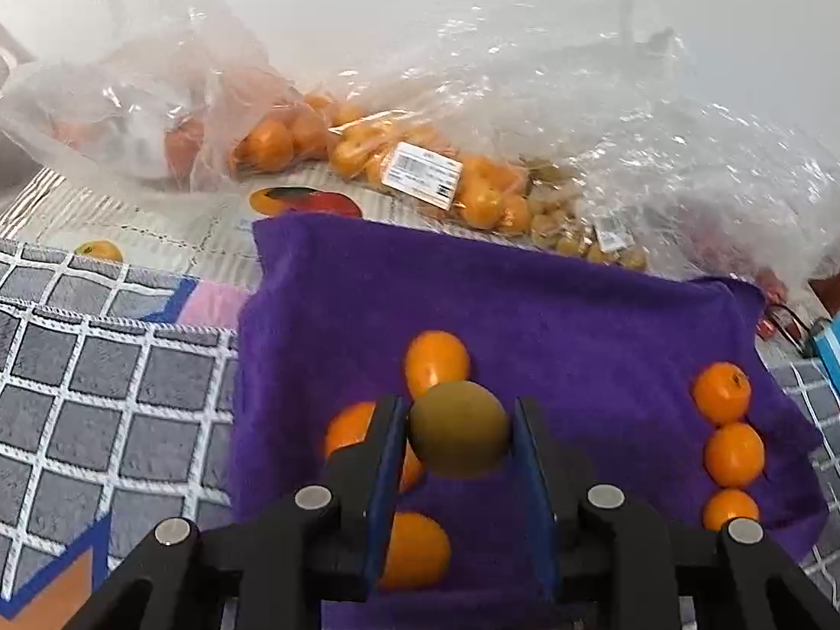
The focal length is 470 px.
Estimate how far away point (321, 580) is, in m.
0.064
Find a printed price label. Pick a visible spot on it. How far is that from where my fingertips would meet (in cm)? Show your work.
Where the fingertips would meet: pixel (455, 412), depth ≈ 13.1 cm
Printed price label: pixel (424, 174), depth ≈ 34.7 cm
Forward = object depth - fingertip depth = 34.7 - 13.1 = 21.6 cm
Right of the fingertips ≈ -2.4 cm
Down from the fingertips ≈ -12.2 cm
Distance = √(forward² + right² + down²) = √(21.6² + (-2.4)² + (-12.2)²) = 24.9 cm
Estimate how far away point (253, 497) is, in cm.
14.1
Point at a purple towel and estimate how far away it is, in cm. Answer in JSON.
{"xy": [579, 310], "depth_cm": 31.9}
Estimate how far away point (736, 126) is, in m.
0.295
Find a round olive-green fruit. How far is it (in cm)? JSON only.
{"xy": [460, 428], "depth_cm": 11.3}
